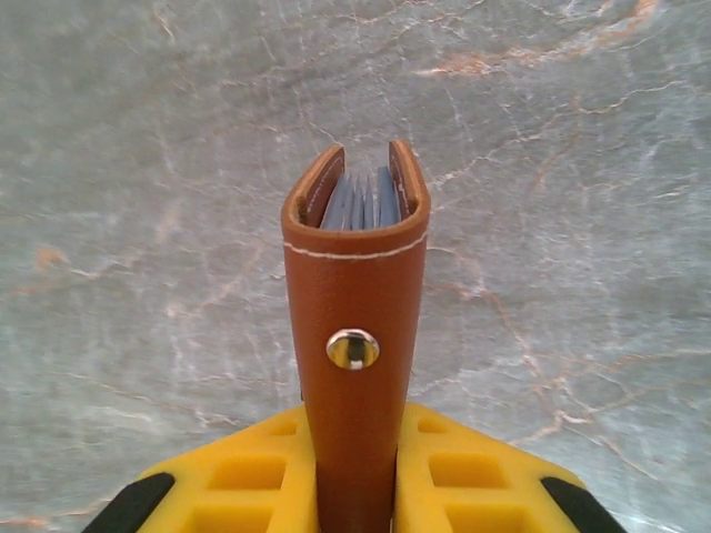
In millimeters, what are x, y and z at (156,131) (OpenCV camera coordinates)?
(-100, -70, 225)

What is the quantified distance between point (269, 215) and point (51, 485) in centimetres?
19.6

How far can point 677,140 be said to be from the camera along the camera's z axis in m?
0.18

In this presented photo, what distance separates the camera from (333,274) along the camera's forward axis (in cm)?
5.3

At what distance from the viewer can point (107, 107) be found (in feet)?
0.75

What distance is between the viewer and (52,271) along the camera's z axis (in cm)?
23.8

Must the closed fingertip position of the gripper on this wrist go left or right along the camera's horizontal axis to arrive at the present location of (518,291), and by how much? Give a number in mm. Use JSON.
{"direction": "right", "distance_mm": 74}

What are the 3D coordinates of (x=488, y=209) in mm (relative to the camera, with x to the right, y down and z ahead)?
(62, -26, 196)

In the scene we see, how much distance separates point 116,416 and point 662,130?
296mm

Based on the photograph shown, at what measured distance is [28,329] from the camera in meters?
0.24

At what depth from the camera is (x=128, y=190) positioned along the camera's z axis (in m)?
0.23

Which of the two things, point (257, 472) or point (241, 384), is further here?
point (241, 384)

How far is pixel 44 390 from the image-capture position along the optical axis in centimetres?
24.1

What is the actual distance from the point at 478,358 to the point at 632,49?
0.15 m

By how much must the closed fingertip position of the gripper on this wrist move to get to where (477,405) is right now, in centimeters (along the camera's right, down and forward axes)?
(5.7, 2.8, 10.5)

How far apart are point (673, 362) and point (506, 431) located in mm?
76

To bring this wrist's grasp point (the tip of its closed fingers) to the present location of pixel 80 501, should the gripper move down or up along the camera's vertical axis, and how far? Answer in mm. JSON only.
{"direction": "down", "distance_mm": 94}

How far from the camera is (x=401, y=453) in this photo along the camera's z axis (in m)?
0.07

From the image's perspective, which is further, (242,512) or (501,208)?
(501,208)

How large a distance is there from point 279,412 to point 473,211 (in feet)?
0.44

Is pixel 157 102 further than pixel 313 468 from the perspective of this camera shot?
Yes

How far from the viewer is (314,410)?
64 millimetres

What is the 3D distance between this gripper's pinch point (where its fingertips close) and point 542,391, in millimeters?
132

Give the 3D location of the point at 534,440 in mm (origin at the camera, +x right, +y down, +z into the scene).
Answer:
(83, 77, 194)

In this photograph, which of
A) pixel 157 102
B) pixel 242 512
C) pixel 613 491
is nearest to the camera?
pixel 242 512

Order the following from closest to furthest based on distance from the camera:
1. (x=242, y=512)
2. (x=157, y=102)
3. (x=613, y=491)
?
(x=242, y=512), (x=613, y=491), (x=157, y=102)

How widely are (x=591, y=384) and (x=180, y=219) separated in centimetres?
20.9
